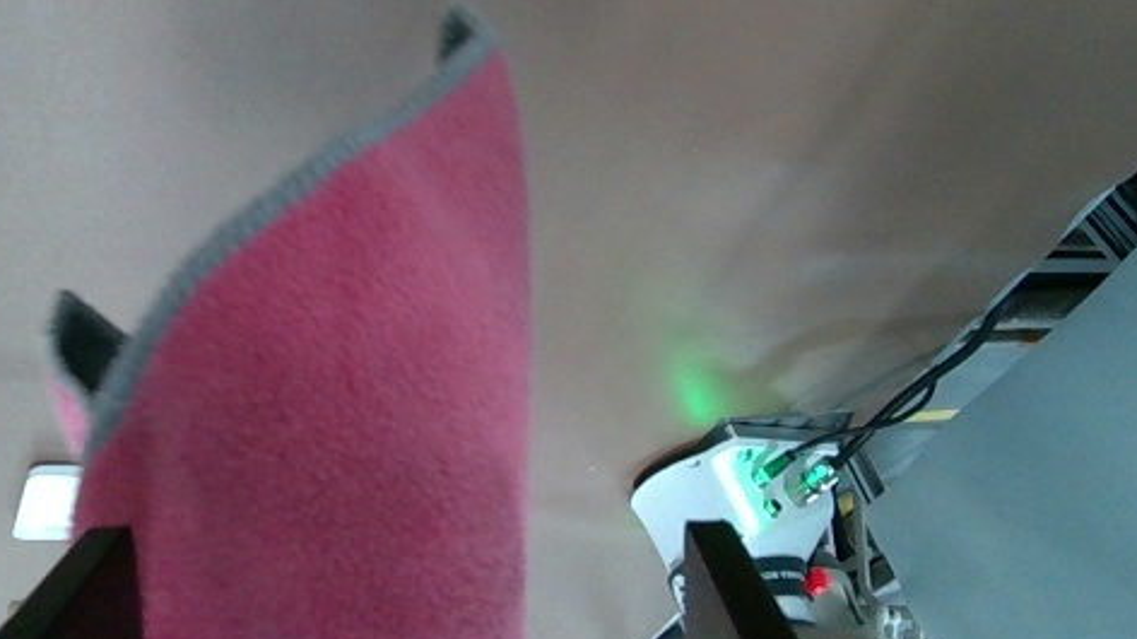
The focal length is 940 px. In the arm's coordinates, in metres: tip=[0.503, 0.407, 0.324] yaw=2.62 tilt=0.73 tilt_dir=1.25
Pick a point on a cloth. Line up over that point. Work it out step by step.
Cloth: pixel (350, 435)
Spot straight below the gripper: (410, 506)
Offset right in the image: about -0.009 m
Offset up in the image: about 0.008 m
Image right, in the arm's axes = (cos(yaw), sin(yaw)) = (cos(2.62), sin(2.62)) = (-0.867, 0.498)
Image up, in the arm's axes = (-sin(yaw), cos(yaw)) = (-0.498, -0.867)
Move = offset right * image right + offset up * image up = -0.009 * (-0.867, 0.498) + 0.008 * (-0.498, -0.867) = (0.004, -0.011) m
Goal = tip + move = (0.503, 0.407) + (0.004, -0.011) = (0.507, 0.396) m
Length of the move = sqrt(0.004^2 + (-0.011)^2) = 0.012 m
Lined up before the move (within 0.02 m)? 0.012 < 0.02, so yes
